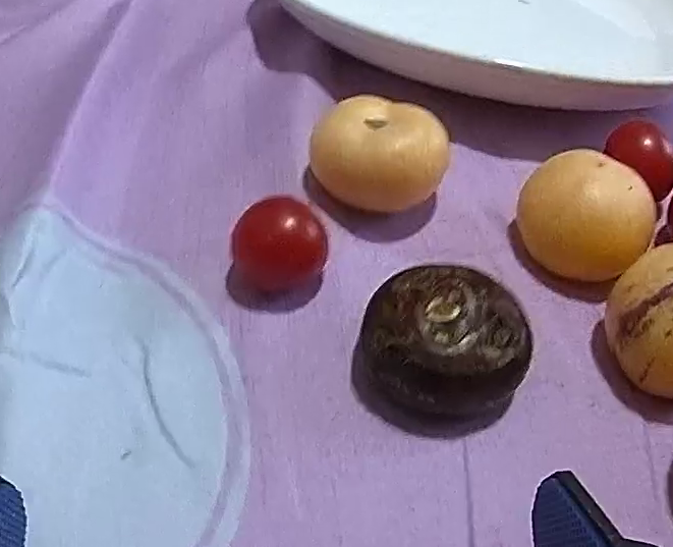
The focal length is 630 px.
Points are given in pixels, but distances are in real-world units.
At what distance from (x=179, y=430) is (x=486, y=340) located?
0.081 m

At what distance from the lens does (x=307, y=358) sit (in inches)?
6.76

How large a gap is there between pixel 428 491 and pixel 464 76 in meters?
0.152

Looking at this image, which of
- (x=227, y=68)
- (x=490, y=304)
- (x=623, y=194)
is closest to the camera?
(x=490, y=304)

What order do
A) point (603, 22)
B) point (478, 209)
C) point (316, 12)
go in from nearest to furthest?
point (478, 209), point (316, 12), point (603, 22)

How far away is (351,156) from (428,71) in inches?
2.48

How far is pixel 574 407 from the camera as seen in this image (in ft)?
0.529

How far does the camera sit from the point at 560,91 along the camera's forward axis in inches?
8.60

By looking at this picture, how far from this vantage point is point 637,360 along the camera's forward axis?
0.152 metres

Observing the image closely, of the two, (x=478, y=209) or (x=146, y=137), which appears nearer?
(x=478, y=209)

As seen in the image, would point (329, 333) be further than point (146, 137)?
No

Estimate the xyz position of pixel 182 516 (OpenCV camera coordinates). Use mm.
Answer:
(-36, 58, 139)

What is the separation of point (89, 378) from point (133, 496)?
3.9 cm

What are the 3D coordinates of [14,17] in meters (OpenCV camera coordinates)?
(-0.206, -0.171, 0.347)

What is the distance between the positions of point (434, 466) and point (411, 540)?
21 mm

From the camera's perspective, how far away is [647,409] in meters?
0.160

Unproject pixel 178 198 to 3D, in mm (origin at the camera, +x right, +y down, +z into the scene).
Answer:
(-56, -27, 217)

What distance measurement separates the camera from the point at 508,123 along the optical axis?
25.1 cm

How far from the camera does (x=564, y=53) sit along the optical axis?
288 mm

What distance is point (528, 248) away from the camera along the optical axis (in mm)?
191

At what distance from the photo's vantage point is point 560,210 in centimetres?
18.0

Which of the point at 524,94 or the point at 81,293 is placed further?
the point at 524,94

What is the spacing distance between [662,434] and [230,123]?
0.636 feet
